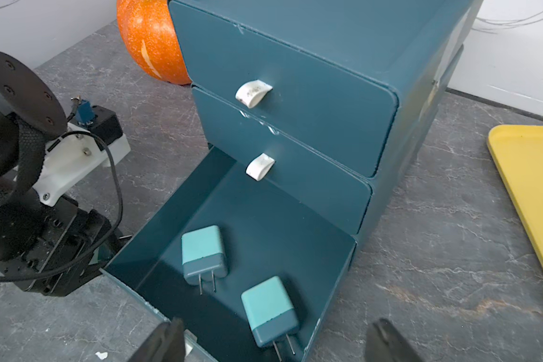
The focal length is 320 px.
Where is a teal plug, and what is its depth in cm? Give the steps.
Pixel: (203, 245)
Edges: (182, 264), (224, 257)
Size in the image = sqrt((224 - 182)**2 + (264 - 257)**2) = 43 px
True size ~ 4.2 cm
Depth = focal length * true size / size in the image = 320 * 4.2 / 43 = 31.3 cm
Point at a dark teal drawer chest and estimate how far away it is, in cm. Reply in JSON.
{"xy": [322, 31], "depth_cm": 20.5}
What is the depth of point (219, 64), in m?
0.25
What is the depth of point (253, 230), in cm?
36.2
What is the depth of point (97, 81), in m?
0.56
